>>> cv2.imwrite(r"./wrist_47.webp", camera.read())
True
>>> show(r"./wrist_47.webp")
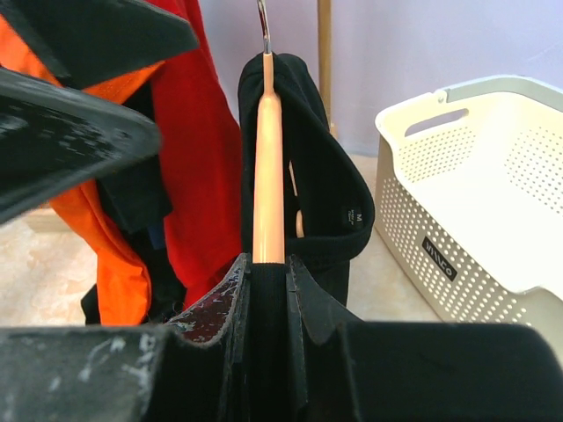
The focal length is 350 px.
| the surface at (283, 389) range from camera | 4.0 inches |
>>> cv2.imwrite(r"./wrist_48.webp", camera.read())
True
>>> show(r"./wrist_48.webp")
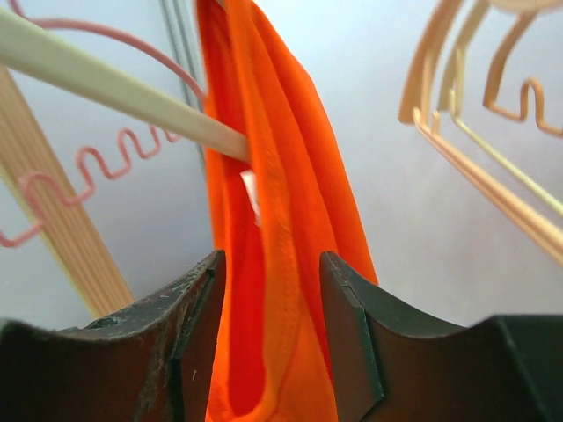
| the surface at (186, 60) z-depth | 24.1 inches |
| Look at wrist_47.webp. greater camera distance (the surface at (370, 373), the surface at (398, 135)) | The surface at (398, 135) |
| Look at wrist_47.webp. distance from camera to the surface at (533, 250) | 19.8 inches |
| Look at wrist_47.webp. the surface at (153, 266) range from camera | 16.4 inches |
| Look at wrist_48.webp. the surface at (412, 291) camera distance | 20.4 inches |
